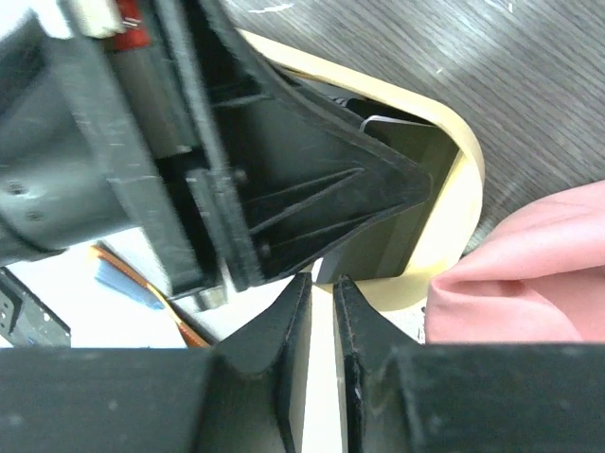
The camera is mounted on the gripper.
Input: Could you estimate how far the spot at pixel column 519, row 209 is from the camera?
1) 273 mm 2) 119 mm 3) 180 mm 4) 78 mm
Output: 3
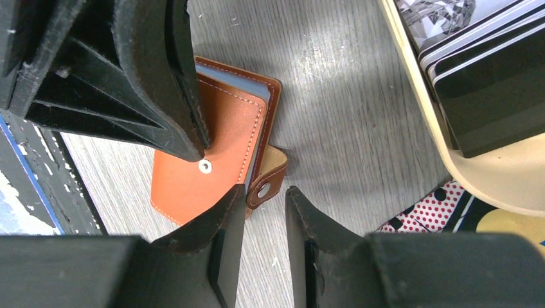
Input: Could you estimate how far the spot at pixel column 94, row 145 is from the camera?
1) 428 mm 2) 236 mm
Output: 2
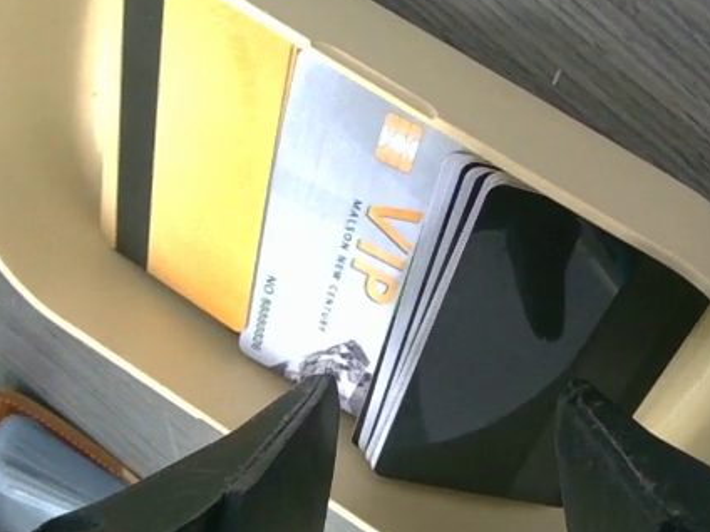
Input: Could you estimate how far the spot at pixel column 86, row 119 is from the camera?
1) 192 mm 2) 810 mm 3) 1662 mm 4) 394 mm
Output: 1
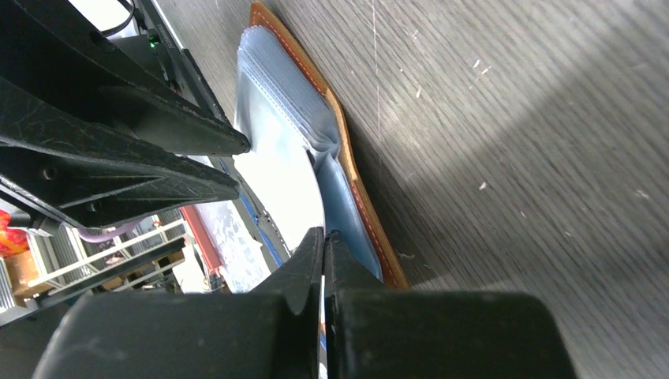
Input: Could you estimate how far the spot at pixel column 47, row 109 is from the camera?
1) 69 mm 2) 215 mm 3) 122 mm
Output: 3
